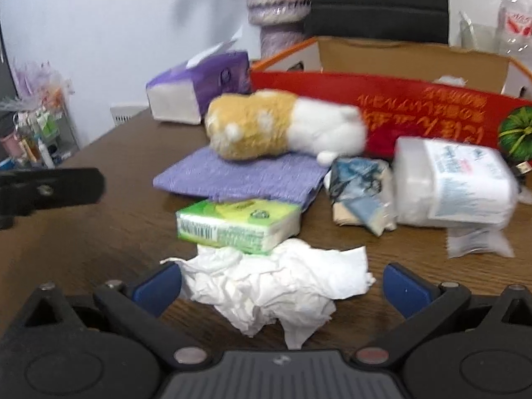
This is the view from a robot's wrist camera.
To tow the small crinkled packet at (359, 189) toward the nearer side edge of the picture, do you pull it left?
No
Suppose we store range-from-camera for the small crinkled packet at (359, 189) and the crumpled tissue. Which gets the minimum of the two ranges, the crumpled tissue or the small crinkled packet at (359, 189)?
The crumpled tissue
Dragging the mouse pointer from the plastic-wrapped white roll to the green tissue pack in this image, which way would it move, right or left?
Left
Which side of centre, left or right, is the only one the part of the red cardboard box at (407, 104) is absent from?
Left
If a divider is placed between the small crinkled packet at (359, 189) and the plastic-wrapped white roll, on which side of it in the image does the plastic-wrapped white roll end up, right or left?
Right
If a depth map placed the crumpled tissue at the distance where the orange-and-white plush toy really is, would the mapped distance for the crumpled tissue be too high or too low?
Too high
